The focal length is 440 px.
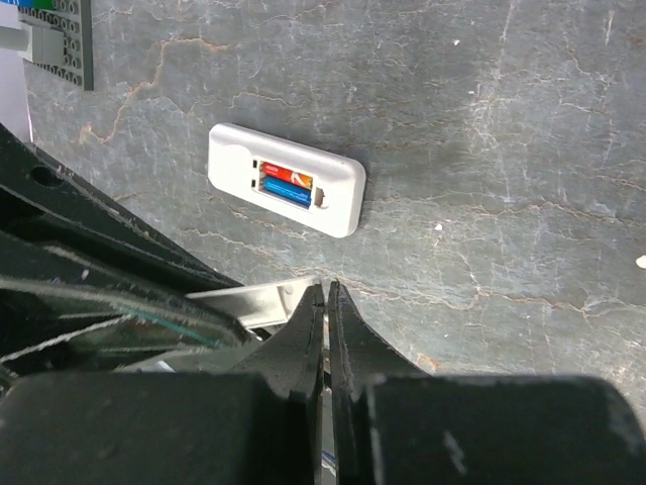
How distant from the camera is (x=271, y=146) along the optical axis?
0.29 meters

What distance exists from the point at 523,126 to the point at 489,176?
2.9 cm

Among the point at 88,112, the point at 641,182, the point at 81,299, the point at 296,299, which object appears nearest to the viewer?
the point at 81,299

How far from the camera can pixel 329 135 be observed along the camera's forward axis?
27.7 cm

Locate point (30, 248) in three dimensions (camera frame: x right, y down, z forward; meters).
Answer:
(-0.085, 0.002, 0.127)

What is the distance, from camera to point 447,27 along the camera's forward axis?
21.7cm

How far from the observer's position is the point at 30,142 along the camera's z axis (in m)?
0.61

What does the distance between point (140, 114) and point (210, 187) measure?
107 millimetres

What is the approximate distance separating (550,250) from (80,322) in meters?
0.21

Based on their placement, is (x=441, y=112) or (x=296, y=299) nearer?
(x=296, y=299)

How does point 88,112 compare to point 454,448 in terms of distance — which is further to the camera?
point 88,112

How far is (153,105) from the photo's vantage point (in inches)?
15.03

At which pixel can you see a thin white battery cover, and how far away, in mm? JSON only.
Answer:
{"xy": [253, 301], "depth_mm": 154}

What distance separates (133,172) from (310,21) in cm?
25.0

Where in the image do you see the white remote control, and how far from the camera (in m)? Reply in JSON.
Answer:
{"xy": [287, 179], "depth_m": 0.284}

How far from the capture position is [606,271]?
0.20 metres

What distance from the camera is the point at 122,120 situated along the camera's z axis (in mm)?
418

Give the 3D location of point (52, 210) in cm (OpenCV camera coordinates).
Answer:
(-8.6, -1.0, 14.0)

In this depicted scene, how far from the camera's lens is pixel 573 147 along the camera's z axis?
196mm
